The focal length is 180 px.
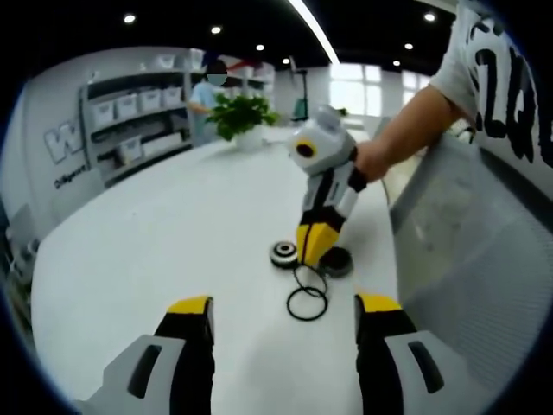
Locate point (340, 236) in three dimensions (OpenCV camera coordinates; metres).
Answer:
(0.094, 0.039, 0.277)

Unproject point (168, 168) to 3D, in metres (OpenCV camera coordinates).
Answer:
(-0.564, -0.217, 0.775)

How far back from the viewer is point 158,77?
149.1 centimetres

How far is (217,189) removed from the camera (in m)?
0.471

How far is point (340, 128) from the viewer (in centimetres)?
20.5

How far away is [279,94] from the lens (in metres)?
4.273

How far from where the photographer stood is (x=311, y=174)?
260mm

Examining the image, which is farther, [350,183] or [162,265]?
[162,265]

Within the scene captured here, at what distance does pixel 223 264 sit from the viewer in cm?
24.0

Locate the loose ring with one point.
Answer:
[308, 303]

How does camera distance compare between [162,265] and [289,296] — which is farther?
[162,265]

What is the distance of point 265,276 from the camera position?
0.723 ft

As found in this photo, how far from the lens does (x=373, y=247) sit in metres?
0.248

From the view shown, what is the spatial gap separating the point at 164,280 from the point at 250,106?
77.4 cm

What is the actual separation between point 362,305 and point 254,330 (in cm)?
11.9

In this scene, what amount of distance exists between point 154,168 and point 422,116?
3.763 ft

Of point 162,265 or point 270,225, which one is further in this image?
point 270,225

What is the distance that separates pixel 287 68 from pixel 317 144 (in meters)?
5.231
